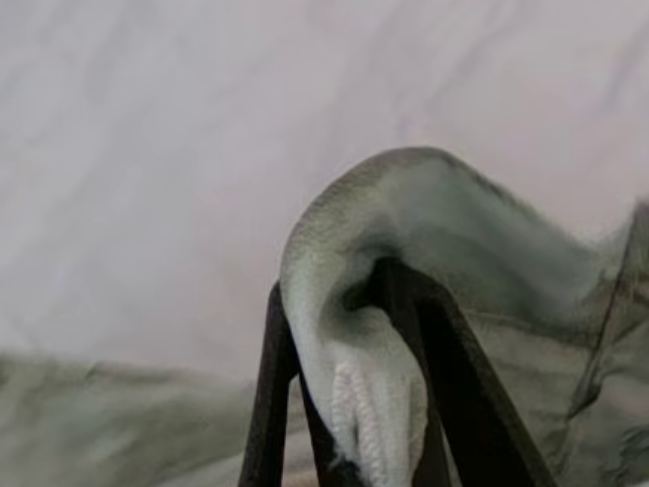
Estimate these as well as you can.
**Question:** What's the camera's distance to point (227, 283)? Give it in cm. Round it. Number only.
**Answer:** 52

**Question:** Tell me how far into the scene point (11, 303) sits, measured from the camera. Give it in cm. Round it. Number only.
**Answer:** 63

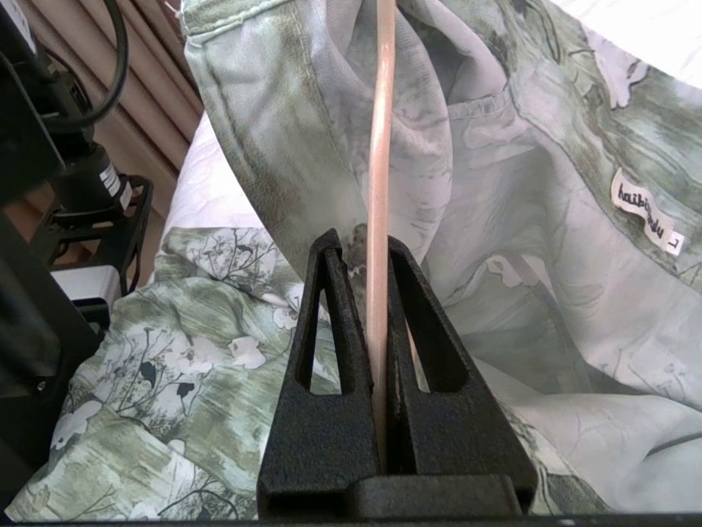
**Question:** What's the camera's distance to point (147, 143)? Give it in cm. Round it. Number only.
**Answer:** 159

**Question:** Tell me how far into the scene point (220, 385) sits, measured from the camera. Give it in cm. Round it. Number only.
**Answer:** 38

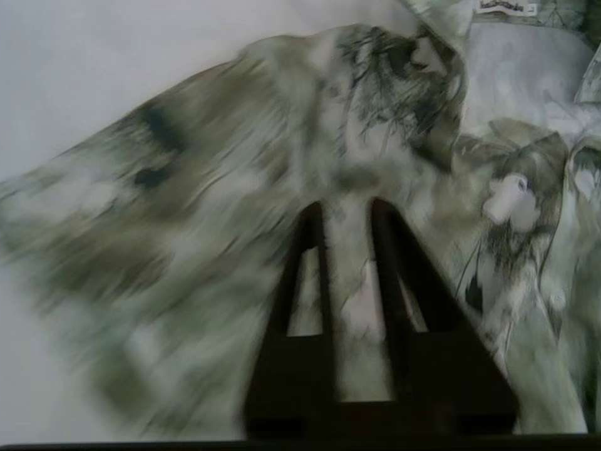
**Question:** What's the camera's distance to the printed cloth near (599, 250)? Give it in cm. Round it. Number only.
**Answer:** 28

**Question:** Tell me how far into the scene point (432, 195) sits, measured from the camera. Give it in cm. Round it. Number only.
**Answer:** 26

